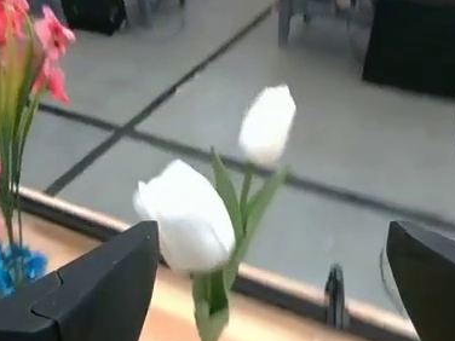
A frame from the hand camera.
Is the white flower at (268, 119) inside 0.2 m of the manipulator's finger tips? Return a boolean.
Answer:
True
